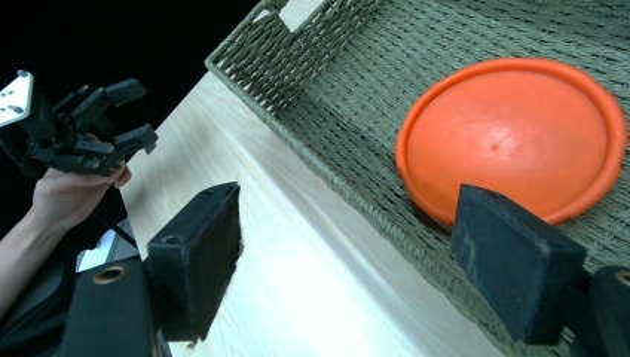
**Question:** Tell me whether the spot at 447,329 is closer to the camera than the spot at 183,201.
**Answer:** yes

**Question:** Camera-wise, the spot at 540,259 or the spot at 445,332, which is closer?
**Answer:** the spot at 540,259

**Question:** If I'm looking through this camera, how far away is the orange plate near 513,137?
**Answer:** around 241 mm

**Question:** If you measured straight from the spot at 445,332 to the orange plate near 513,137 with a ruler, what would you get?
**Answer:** around 152 mm

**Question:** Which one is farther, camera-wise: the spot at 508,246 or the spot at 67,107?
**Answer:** the spot at 67,107

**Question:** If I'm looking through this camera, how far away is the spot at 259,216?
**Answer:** around 362 mm

